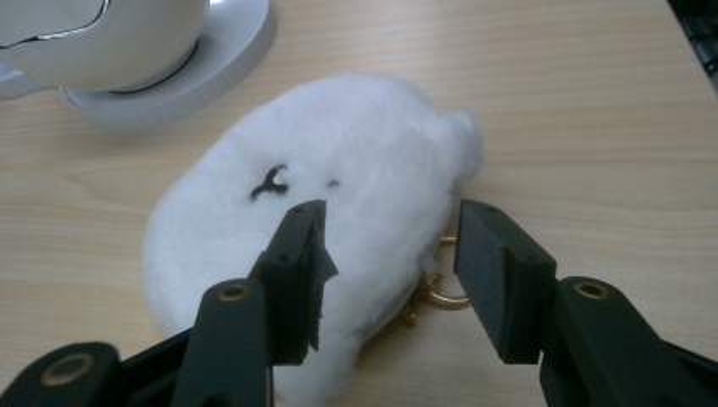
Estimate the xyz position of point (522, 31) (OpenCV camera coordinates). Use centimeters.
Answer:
(9.6, -10.1, 21.5)

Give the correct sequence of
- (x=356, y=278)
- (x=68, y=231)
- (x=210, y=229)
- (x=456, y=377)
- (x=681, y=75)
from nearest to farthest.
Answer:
1. (x=356, y=278)
2. (x=456, y=377)
3. (x=210, y=229)
4. (x=681, y=75)
5. (x=68, y=231)

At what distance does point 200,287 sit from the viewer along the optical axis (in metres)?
0.131

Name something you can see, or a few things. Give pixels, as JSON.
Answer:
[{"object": "white fluffy plush", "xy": [331, 211]}, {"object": "gold ring", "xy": [441, 299]}]

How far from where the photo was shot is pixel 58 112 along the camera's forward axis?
0.905 ft

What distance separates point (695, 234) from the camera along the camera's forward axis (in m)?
0.139

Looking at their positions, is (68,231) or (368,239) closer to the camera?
(368,239)

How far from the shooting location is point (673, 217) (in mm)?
143

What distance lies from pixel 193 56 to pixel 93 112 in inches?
2.99

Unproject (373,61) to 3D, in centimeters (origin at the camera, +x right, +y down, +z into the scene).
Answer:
(0.9, -8.8, 22.8)

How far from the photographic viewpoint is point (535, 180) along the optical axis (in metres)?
0.164

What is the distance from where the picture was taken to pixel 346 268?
106 mm

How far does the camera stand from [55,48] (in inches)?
7.42

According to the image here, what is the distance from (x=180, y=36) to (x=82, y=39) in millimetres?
49

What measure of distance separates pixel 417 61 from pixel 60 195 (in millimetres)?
235

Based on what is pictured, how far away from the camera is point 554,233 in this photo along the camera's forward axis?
150 mm

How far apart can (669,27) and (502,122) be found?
0.105 m

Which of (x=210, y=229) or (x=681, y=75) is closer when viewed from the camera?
(x=210, y=229)
